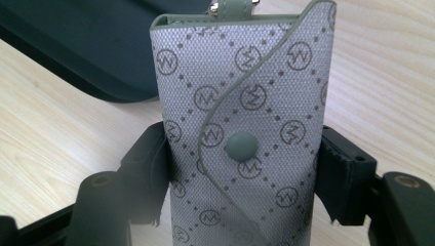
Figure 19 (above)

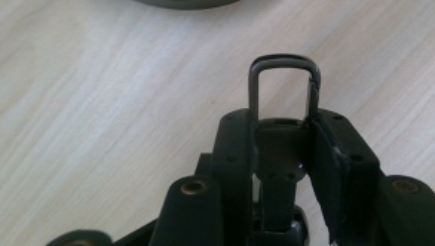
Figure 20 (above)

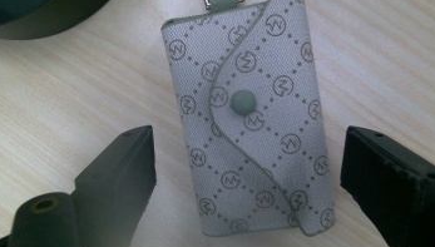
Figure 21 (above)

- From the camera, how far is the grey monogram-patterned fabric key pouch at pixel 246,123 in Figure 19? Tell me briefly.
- Around 7.3 cm.
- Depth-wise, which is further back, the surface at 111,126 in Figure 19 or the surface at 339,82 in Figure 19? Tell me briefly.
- Probably the surface at 111,126 in Figure 19.
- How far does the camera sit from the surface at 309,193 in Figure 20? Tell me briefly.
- About 17.6 cm from the camera.
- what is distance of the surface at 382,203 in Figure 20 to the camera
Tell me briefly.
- Around 6.7 cm.
